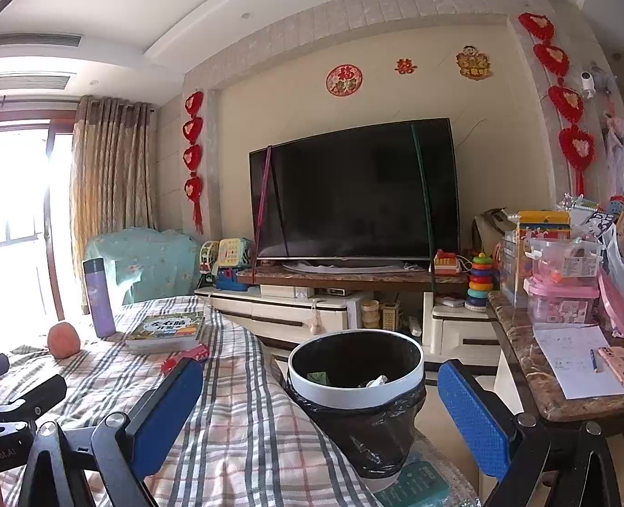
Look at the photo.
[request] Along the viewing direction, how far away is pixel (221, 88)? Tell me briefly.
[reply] The depth is 2.02 m.
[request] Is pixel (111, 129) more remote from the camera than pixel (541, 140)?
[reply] Yes
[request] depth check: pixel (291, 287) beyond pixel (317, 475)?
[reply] Yes
